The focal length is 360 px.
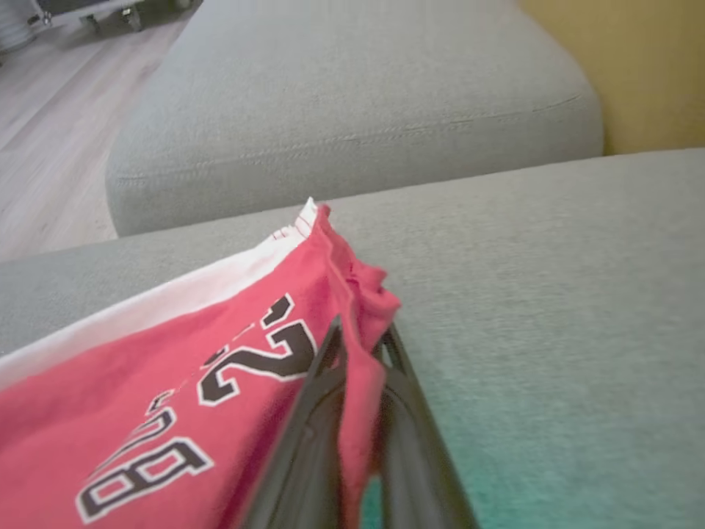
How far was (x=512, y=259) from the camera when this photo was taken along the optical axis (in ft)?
0.58

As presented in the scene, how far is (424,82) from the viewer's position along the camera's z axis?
37.4cm

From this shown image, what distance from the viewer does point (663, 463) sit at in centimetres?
11.0

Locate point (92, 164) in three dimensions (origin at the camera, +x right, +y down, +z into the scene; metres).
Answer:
(-0.795, -0.305, 1.127)

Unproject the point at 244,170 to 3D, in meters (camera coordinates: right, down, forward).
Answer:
(-0.108, -0.094, 0.372)

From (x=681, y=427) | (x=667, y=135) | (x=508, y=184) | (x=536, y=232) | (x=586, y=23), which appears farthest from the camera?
(x=586, y=23)

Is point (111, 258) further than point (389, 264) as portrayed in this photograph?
Yes

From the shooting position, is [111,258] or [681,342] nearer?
[681,342]

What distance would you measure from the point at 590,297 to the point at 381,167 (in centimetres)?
24.6

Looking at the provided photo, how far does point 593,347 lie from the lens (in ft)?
0.46

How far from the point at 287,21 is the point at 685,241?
51.8cm

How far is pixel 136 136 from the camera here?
0.40 meters

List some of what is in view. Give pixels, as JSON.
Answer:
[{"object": "red fabric", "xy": [143, 411]}]

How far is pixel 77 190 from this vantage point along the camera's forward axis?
3.419ft

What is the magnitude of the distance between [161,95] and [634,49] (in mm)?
511

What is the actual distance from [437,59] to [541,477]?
0.41 metres

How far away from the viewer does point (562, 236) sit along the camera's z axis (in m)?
0.18

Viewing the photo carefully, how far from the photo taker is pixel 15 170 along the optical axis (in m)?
1.19
